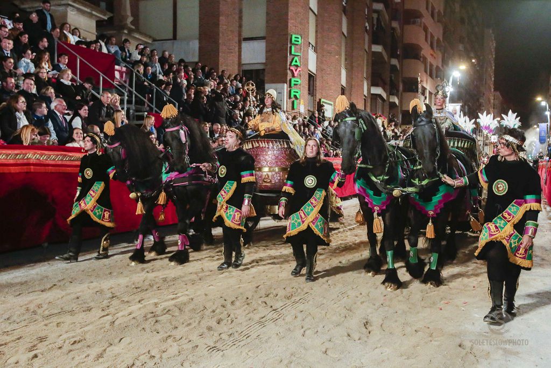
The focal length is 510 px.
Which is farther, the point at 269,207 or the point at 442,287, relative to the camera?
the point at 269,207

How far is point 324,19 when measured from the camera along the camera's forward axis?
29891 mm

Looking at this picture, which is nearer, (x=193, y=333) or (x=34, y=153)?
(x=193, y=333)

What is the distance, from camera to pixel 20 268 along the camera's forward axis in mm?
7473

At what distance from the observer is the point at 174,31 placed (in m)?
25.5

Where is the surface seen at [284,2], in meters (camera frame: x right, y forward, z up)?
(0.46, 24.64, 8.77)

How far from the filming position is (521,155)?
512 centimetres

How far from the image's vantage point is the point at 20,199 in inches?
315

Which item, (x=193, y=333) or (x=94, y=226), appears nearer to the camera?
(x=193, y=333)

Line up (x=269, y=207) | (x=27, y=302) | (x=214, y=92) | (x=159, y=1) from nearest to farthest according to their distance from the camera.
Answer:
(x=27, y=302) → (x=269, y=207) → (x=214, y=92) → (x=159, y=1)

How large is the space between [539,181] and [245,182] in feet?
12.4

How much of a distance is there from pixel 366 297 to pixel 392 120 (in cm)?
1038

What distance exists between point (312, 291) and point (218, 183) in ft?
9.17

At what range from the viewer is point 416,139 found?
6.60m

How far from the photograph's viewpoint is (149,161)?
26.9ft

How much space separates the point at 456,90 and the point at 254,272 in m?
68.2

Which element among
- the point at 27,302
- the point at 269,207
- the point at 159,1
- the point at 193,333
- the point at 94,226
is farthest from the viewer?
the point at 159,1

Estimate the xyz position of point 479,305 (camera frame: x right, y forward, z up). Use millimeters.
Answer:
(2330, 5793, -1381)

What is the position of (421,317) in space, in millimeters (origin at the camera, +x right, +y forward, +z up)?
(1543, 5363, -1410)

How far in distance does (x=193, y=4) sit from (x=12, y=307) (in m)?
21.9

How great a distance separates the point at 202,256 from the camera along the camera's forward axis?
8555 mm

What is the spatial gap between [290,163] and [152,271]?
3.44 metres

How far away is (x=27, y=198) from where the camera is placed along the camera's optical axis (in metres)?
8.14
